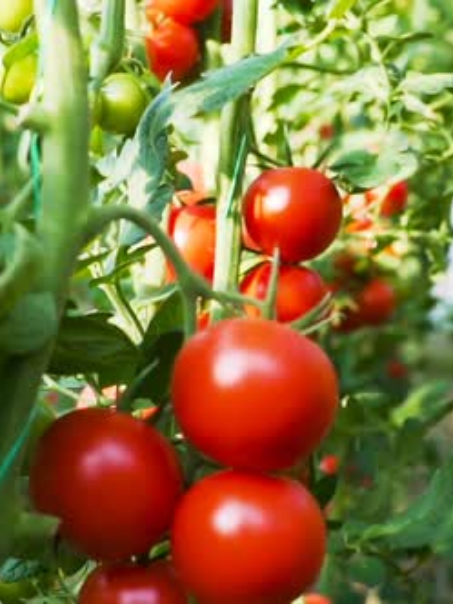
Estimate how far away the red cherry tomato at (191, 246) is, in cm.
85.1
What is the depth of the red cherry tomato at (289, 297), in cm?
84.5
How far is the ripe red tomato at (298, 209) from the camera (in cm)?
81.2
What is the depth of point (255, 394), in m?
0.604
